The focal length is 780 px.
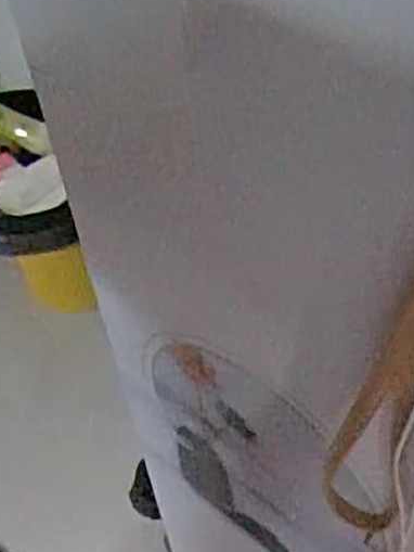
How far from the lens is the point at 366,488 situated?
0.566 meters

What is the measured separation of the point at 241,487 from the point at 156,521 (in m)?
0.615

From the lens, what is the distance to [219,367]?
62.1cm

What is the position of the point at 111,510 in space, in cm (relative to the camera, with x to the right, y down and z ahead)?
(-16.5, 40.5, 135.1)

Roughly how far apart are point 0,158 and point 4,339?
0.373 metres

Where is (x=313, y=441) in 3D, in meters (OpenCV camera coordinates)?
(0.085, 0.133, 0.616)

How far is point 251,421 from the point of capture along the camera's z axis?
64.3cm

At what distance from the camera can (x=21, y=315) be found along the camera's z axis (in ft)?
5.447

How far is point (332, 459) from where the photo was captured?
1.641 feet

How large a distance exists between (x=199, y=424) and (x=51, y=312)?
98.6cm

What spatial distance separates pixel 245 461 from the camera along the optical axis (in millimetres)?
697

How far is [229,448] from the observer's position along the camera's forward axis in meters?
0.707

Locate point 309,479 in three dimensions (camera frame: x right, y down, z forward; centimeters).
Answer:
(8.5, 17.1, 64.2)

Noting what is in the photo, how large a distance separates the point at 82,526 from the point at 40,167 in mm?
621

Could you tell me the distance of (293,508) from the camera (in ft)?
2.244

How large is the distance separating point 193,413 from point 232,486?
0.092m

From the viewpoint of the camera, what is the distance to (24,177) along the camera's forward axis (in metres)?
1.431
